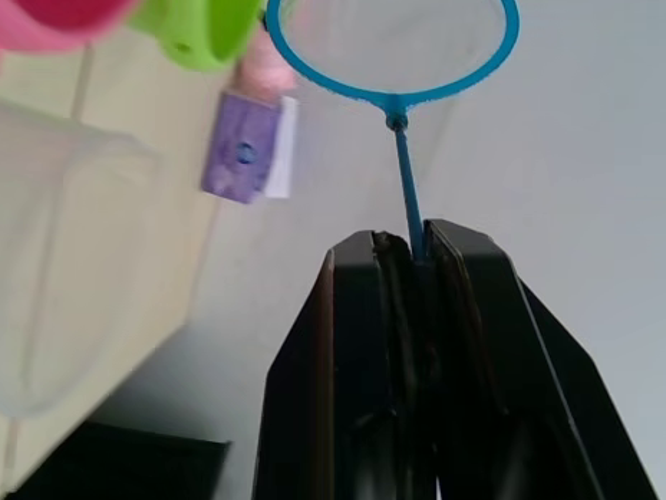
Say the depth of the surface at x=478, y=51. (in centimeters)
17.1
Compared with the surface at x=368, y=309, is the surface at x=411, y=63 closer to the camera? Write 1 for yes and 0 for no.
0
How far into the scene is the surface at x=195, y=0, counting from the camera? (in centimeters)
26.4
Which sits in front relative to the camera, the surface at x=185, y=305 or the surface at x=303, y=61?
surface at x=303, y=61
How far into the scene is the surface at x=17, y=448, counting from the camera? (in centimeters)
43.9
Measure the straight-line distance from the surface at x=411, y=63 to the surface at x=303, y=61. (in centimeters)
3.1
